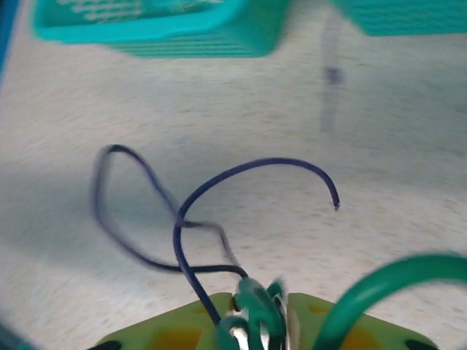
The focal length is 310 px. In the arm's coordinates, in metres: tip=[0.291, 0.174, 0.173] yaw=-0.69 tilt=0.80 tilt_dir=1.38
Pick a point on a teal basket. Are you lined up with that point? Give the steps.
Teal basket: at (142, 27)
Going straight down, the gripper lands at: (356, 278)
Error right in the image ≈ -0.118 m
Error up in the image ≈ 0.183 m
Image right, in the arm's axes = (cos(yaw), sin(yaw)) = (cos(-0.69), sin(-0.69)) = (0.771, -0.637)
Image up, in the arm's axes = (-sin(yaw), cos(yaw)) = (0.637, 0.771)
Move = error right × image right + error up × image up = -0.118 × (0.771, -0.637) + 0.183 × (0.637, 0.771) = (0.026, 0.216) m
Target = tip + move = (0.291, 0.174) + (0.026, 0.216) = (0.317, 0.390) m
Distance to move = √(0.026² + 0.216²) = 0.218 m
Lined up (within 0.02 m)? 0.218 ≥ 0.02, so no
